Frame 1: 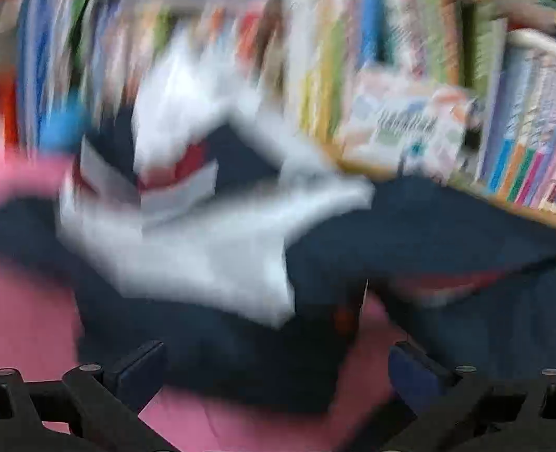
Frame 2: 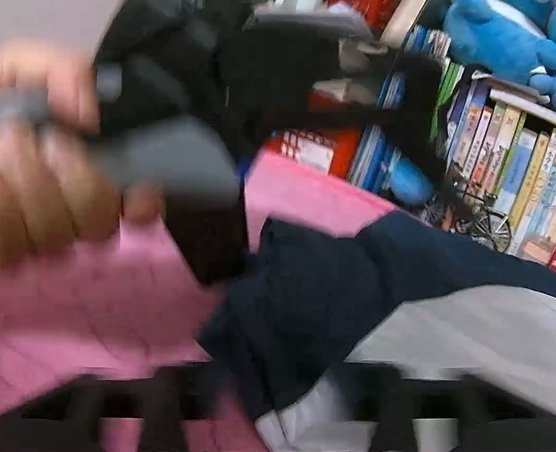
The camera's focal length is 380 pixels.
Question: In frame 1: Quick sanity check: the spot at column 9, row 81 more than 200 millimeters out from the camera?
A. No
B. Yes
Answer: B

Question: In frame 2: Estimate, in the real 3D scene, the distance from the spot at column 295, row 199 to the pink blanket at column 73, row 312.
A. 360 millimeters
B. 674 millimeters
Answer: A

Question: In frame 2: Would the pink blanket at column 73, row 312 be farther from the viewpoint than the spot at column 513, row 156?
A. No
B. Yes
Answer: A

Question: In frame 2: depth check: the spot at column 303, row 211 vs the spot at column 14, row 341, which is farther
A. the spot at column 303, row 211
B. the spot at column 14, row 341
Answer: A

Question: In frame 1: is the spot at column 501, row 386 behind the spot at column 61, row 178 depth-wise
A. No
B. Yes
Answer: A

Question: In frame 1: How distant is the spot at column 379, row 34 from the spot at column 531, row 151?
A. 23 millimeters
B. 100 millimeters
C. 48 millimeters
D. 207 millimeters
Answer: D

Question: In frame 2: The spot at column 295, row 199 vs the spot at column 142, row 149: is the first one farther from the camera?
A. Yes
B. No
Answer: A

